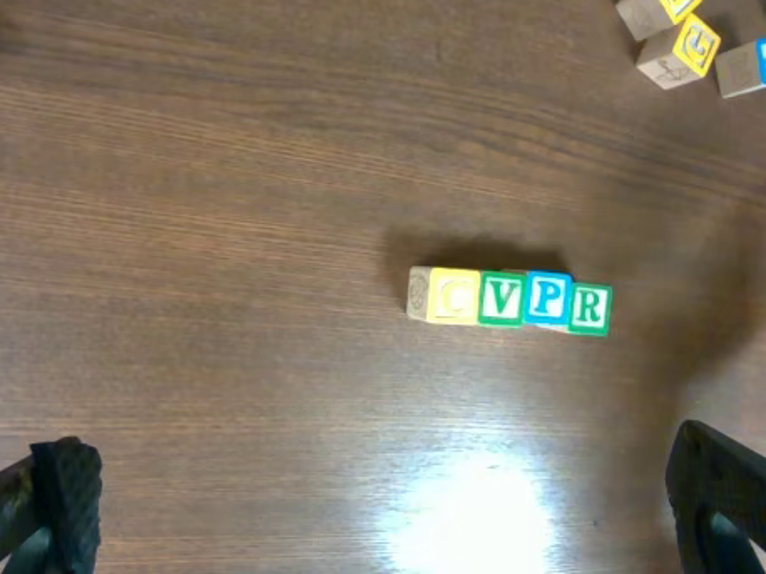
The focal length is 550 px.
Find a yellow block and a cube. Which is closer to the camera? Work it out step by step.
Yellow block: at (454, 281), depth: about 29.7 cm
Cube: at (679, 49), depth: about 33.9 cm
Depths: 29.7 < 33.9
Closer to the camera: yellow block
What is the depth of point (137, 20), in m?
0.27
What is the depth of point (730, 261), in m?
0.40
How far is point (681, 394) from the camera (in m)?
0.39
